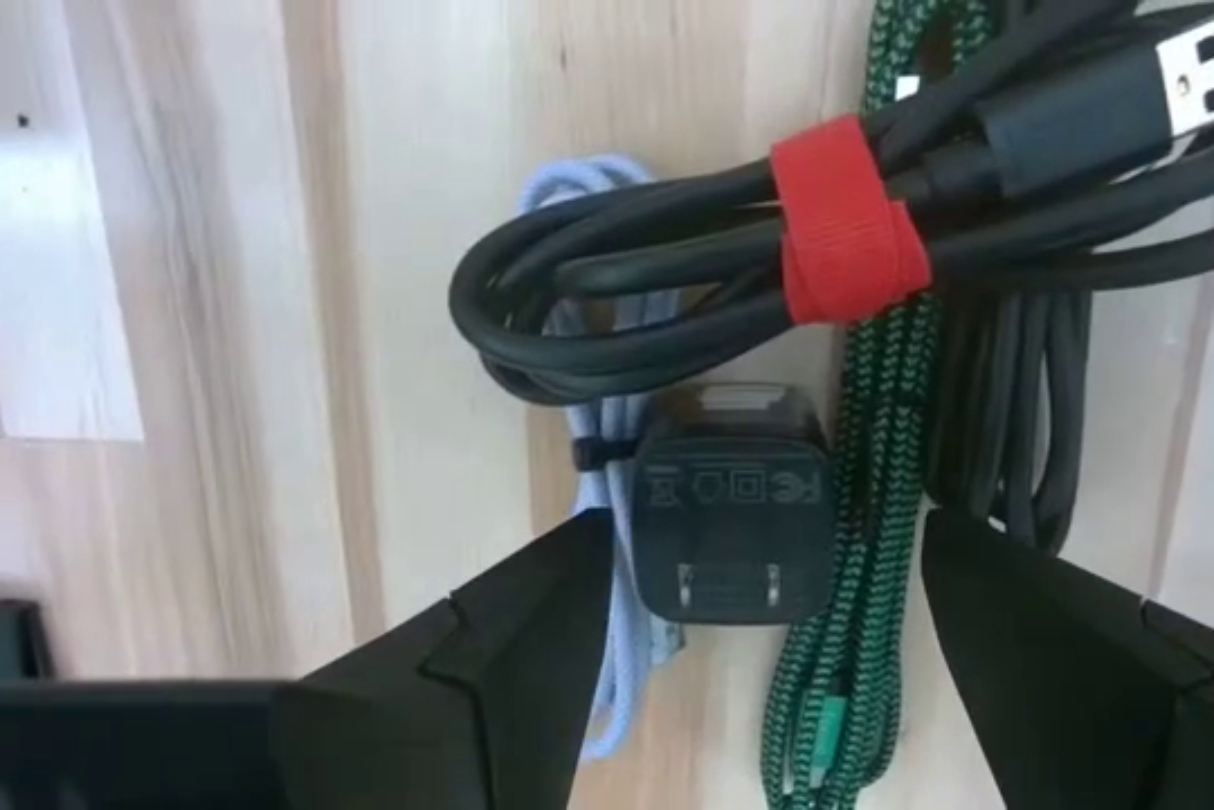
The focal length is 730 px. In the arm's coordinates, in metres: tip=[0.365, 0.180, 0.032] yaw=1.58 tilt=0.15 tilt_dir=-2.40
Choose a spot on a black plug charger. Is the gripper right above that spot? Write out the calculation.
Black plug charger: pixel (731, 462)
Where the gripper would land: (772, 536)
Error right in the picture ~ -0.006 m
Error up in the picture ~ 0.012 m
Picture right, in the arm's axes = (cos(yaw), sin(yaw)) = (cos(1.58), sin(1.58)) = (-0.009, 1.000)
Picture up, in the arm's axes = (-sin(yaw), cos(yaw)) = (-1.000, -0.009)
Move = error right * picture right + error up * picture up = -0.006 * (-0.009, 1.000) + 0.012 * (-1.000, -0.009) = (-0.012, -0.006) m
Goal = tip + move = (0.365, 0.180) + (-0.012, -0.006) = (0.353, 0.174) m
Distance to move = sqrt((-0.012)**2 + (-0.006)**2) = 0.013 m
Lined up (within 0.02 m)? 0.013 < 0.02, so yes
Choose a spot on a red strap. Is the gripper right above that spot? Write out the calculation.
Red strap: pixel (857, 259)
Where the gripper would land: (772, 536)
Error right in the picture ~ 0.010 m
Error up in the picture ~ 0.041 m
Picture right, in the arm's axes = (cos(yaw), sin(yaw)) = (cos(1.58), sin(1.58)) = (-0.009, 1.000)
Picture up, in the arm's axes = (-sin(yaw), cos(yaw)) = (-1.000, -0.009)
Move = error right * picture right + error up * picture up = 0.010 * (-0.009, 1.000) + 0.041 * (-1.000, -0.009) = (-0.041, 0.010) m
Goal = tip + move = (0.365, 0.180) + (-0.041, 0.010) = (0.324, 0.190) m
Distance to move = sqrt((-0.041)**2 + 0.010**2) = 0.042 m
Lined up (within 0.02 m)? 0.042 >= 0.02, so no
